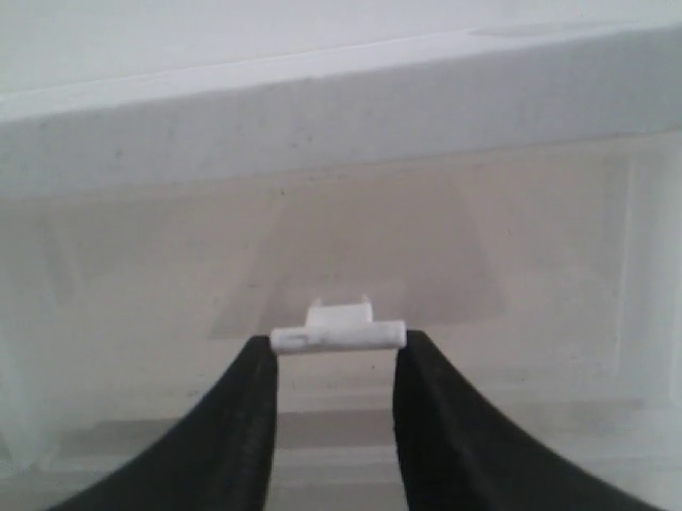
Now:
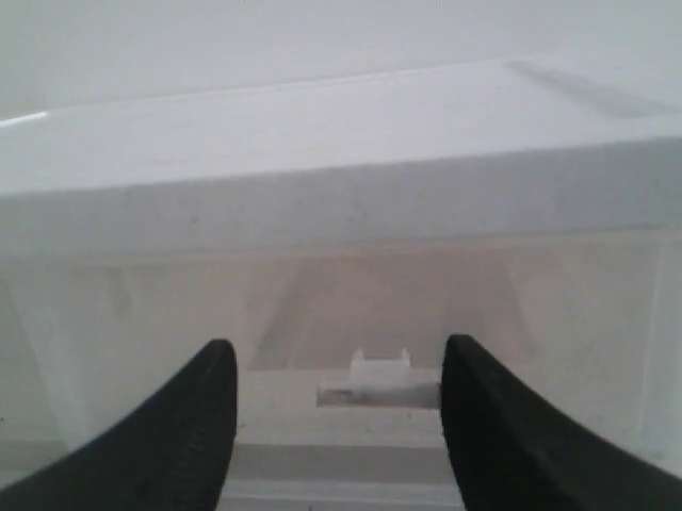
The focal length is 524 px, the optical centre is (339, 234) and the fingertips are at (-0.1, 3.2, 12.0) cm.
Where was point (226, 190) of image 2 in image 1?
[151, 115]
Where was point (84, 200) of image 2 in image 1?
out of view
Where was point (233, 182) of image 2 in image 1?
[158, 106]
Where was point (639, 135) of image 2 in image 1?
[609, 33]
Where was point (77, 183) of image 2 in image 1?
out of view
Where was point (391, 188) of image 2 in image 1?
[337, 106]
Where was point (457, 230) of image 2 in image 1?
[412, 152]
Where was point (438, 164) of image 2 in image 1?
[388, 74]
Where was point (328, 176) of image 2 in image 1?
[265, 93]
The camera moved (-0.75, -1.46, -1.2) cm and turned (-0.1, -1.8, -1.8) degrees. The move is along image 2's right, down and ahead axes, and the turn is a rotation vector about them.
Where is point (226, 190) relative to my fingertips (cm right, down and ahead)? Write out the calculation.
Match in image 1: (151, 115)
Lens distortion: small
With the camera's turn undone = (151, 115) rotated by (0.1, 1.8, 1.8) degrees = (173, 110)
Shift in y = 110 - 190 = -80 px
Pixels from centre = 110 - 234 = -124 px
Depth = (focal length * move down - pixels from centre * move ahead) / shift = (524 * (-1.46) - (-124) * (-1.2)) / (-80) = (-765.04 - 148.8) / (-80) = -913.84 / (-80) = 11.4 cm
Right of the camera = (x - centre x) * depth / focal length = (226 - 339) * 11.4 / 524 = -2.5 cm
Down from the camera = (y - centre y) * depth / focal length = (190 - 234) * 11.4 / 524 = -1.0 cm
Offset = (right, down, depth) - fingertips = (-2.5, -1.0, 11.4) - (-0.1, 3.2, 12.0) = (-2.4, -4.2, -0.6) cm
Between the fingers? no
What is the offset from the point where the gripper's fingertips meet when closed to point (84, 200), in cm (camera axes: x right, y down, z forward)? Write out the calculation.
Match in image 1: out of view, so can't triangulate
Estimated depth ~ 12.3 cm
Right of the camera = (x - centre x) * depth / focal length = (84 - 339) * 12.3 / 524 = -6.0 cm
Down from the camera = (y - centre y) * depth / focal length = (200 - 234) * 12.3 / 524 = -0.8 cm
Offset = (right, down, depth) - fingertips = (-6.0, -0.8, 12.3) - (-0.1, 3.2, 12.0) = (-5.9, -4.0, 0.3) cm
Between the fingers? no
